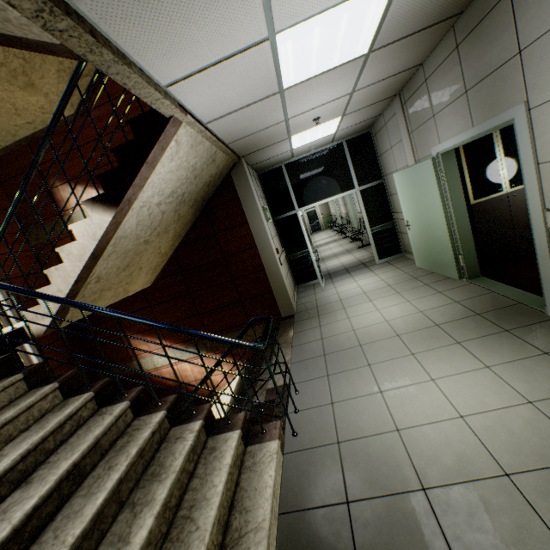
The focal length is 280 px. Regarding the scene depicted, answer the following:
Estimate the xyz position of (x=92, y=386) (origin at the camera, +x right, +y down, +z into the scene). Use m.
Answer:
(-1.72, 1.05, 2.58)

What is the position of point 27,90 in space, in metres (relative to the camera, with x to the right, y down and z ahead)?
(-3.83, -2.86, 4.26)

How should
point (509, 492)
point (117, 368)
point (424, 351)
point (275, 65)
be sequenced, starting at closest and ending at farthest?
point (509, 492), point (275, 65), point (424, 351), point (117, 368)

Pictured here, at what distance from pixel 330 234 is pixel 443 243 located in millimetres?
14107

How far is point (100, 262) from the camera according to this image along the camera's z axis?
132 inches

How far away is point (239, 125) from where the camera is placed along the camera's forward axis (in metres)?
3.71

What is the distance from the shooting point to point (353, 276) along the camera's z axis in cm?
701

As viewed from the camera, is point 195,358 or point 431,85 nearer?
point 431,85

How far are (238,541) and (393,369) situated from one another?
211cm

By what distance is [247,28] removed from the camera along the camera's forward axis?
78.7 inches

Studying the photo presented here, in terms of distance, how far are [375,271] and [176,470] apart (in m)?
5.98

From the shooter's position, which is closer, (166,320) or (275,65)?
(275,65)

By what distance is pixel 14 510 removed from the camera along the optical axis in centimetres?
158

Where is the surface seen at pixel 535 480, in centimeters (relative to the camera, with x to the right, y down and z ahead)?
(154, 121, 162)

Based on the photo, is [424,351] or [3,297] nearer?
[424,351]

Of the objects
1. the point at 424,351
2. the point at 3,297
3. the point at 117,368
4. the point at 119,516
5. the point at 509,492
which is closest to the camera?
the point at 509,492

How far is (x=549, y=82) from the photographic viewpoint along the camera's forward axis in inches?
87.8

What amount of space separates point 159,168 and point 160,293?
3566 millimetres

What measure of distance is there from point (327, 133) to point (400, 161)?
1597 millimetres

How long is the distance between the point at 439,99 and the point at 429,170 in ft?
3.26

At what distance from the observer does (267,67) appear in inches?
102

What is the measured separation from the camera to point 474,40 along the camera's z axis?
283cm

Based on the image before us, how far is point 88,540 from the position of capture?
1.54m
